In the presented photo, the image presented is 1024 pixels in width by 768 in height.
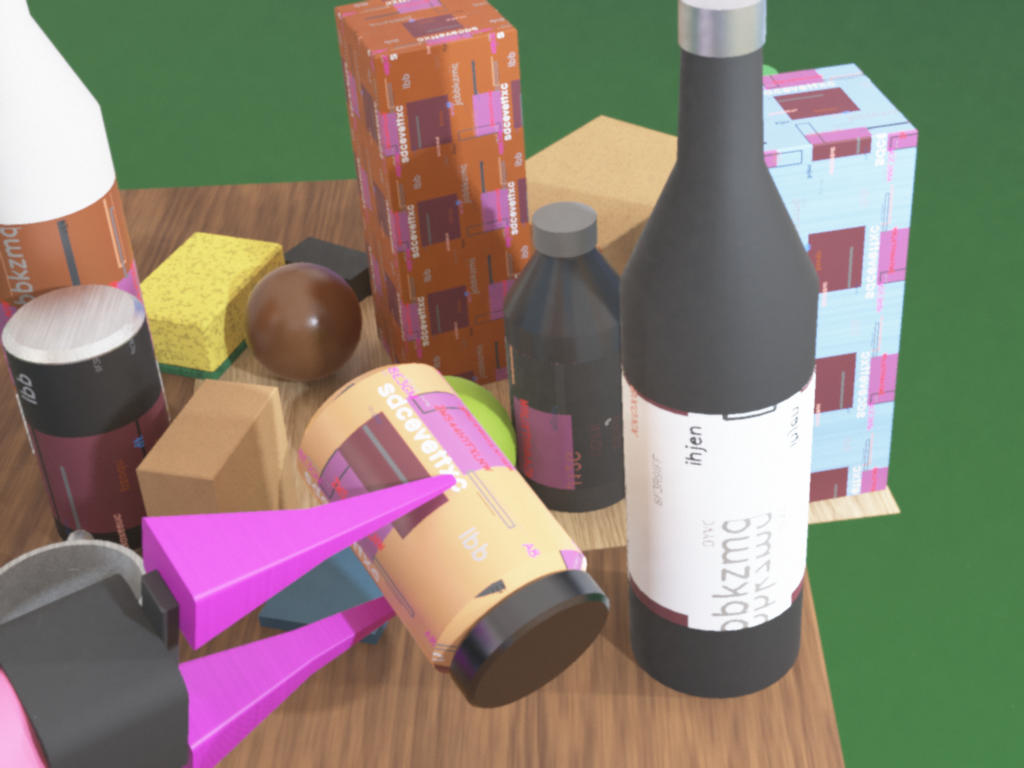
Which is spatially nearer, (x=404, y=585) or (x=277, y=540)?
(x=277, y=540)

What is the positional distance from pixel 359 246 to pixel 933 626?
1.234m

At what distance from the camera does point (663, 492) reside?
0.631 metres

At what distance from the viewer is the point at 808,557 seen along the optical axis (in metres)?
2.139

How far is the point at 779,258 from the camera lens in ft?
1.904

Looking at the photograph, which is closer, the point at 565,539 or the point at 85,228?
the point at 565,539

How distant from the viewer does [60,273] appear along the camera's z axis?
78.2cm

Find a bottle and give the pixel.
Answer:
(718,384)

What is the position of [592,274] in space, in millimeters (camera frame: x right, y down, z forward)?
(37, -51, 736)

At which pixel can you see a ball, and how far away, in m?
[302,322], 0.861 m

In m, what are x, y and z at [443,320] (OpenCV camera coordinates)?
(-0.037, -0.034, 0.858)

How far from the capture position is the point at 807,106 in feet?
2.319

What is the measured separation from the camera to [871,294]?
0.724 m

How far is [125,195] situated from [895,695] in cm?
120.4

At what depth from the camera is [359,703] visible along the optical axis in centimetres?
69.5

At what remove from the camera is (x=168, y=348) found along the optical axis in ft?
2.979

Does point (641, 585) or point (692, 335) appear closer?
point (692, 335)

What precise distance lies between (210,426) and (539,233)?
0.178 meters

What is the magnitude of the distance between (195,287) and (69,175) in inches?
6.62
